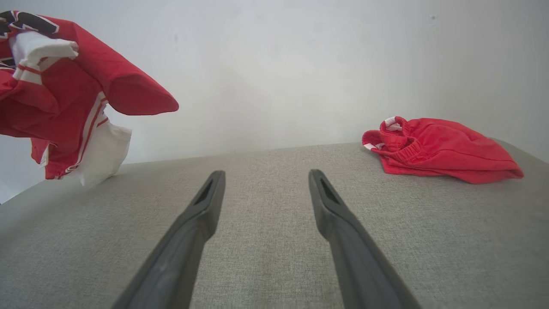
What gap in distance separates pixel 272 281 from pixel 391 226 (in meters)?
0.128

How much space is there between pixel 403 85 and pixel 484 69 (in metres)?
0.167

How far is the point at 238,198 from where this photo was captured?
27.8 centimetres

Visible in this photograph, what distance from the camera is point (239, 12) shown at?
0.437m

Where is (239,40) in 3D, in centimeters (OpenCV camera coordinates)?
(-7.7, -25.0, 46.3)

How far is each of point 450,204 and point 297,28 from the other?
0.412 meters

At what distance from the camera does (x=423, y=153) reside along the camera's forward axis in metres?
0.261

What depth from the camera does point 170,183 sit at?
1.109 feet

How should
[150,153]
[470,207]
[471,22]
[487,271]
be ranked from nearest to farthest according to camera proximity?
[487,271] → [470,207] → [471,22] → [150,153]

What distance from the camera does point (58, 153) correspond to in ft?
0.936

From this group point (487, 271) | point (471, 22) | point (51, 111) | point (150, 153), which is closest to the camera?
point (487, 271)

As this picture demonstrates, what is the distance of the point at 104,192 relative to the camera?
344 millimetres

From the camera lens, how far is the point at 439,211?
0.215 metres

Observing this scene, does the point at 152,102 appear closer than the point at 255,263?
No

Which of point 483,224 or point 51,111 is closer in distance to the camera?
point 483,224

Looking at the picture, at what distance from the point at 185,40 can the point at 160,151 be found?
32.1cm

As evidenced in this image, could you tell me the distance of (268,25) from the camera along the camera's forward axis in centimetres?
44.3

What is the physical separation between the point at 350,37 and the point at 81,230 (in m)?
0.567

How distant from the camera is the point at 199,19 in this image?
45.0cm

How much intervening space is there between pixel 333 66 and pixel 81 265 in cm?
52.9

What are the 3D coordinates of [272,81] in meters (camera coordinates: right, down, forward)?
(-0.002, -0.170, 0.495)

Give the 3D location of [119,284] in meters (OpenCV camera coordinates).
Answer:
(-0.149, 0.126, 0.194)

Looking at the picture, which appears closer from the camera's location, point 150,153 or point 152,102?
point 152,102
